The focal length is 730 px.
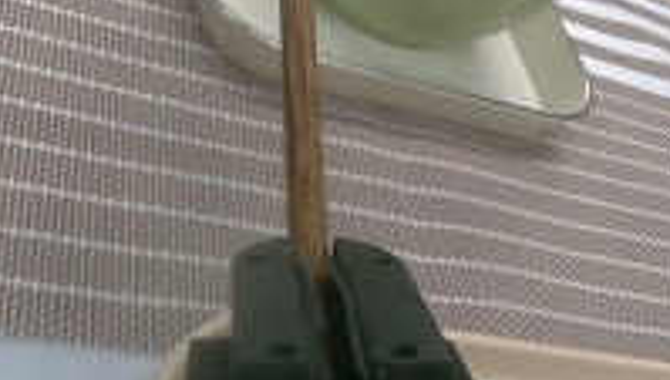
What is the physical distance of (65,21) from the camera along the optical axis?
19.9 centimetres

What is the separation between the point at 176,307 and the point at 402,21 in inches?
5.12

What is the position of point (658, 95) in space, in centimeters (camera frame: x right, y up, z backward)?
(14.2, 4.1, -35.0)

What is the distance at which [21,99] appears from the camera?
0.574 ft

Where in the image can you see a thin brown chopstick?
(301, 68)

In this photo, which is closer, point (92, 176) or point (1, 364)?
point (1, 364)

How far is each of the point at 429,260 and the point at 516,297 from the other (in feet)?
0.10

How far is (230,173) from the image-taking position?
0.19m

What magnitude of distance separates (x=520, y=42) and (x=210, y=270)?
0.18 m

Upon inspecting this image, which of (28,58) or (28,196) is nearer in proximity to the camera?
(28,196)

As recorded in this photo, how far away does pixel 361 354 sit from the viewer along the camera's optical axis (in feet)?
0.26

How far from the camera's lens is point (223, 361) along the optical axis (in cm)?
8.2

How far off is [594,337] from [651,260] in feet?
0.18

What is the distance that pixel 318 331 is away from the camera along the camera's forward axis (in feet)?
0.29

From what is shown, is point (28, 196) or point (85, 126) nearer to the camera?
point (28, 196)

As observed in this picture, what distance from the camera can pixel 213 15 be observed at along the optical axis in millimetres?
214

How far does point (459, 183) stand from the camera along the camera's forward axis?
0.24 m

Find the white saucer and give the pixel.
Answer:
(469,82)

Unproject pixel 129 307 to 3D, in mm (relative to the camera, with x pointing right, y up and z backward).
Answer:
(-45, -25, -153)
